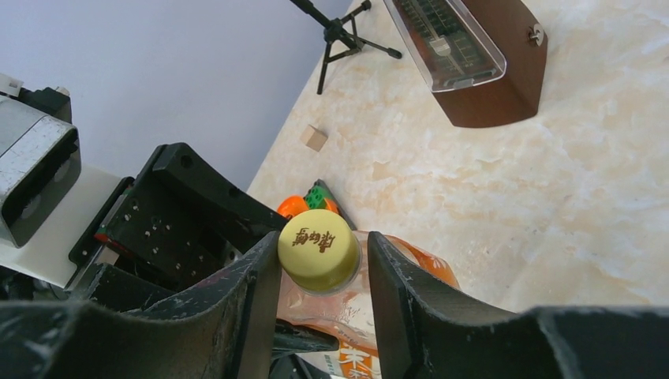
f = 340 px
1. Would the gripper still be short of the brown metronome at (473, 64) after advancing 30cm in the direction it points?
no
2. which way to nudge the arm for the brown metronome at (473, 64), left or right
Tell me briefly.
Relative to the gripper, the brown metronome at (473, 64) is on the right.
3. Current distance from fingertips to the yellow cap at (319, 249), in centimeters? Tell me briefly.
The distance from the fingertips to the yellow cap at (319, 249) is 2.5cm.
